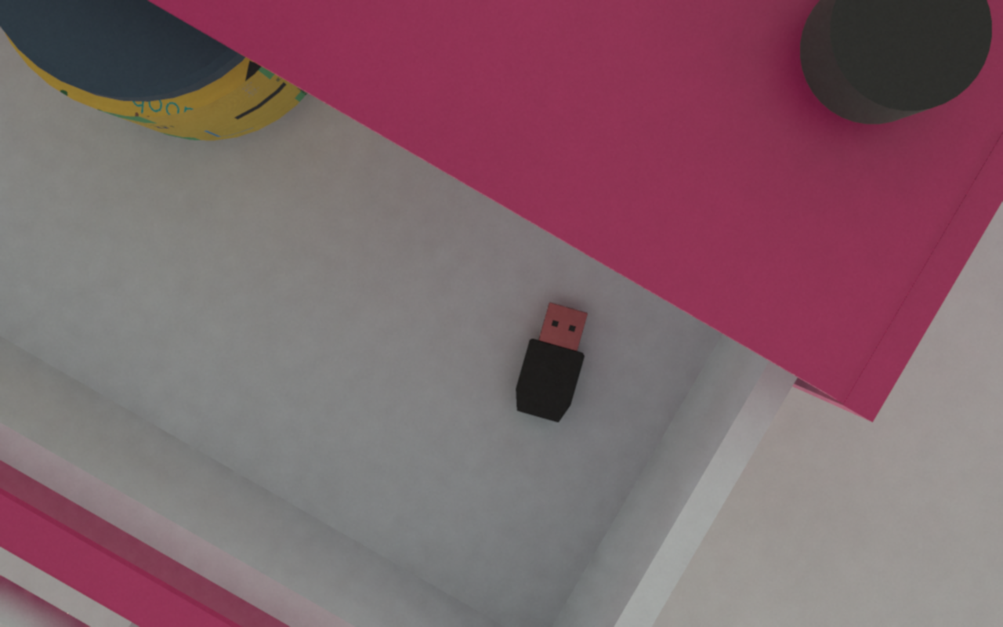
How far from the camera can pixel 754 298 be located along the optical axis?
406 millimetres

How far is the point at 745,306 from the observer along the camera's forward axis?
15.98 inches

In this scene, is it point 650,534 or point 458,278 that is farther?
point 458,278

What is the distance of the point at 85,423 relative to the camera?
493 mm

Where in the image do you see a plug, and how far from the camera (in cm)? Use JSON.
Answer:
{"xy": [552, 364], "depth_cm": 53.6}

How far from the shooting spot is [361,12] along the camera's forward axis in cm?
40.4

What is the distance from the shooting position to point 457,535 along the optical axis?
54.6 centimetres

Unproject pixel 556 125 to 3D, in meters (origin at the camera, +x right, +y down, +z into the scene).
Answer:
(0.012, -0.042, 0.405)

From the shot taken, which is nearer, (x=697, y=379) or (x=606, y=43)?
(x=606, y=43)

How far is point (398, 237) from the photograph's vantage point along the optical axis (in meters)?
0.543

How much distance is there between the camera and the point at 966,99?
1.327 feet

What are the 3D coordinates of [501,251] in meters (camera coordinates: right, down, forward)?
(0.000, -0.019, 0.543)

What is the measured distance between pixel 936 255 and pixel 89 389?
264 mm

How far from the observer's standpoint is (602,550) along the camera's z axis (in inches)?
21.03

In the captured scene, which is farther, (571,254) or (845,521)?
(845,521)

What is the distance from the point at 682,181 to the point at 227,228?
0.608 feet

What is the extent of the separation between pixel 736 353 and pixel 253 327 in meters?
0.148

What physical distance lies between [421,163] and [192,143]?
69 millimetres
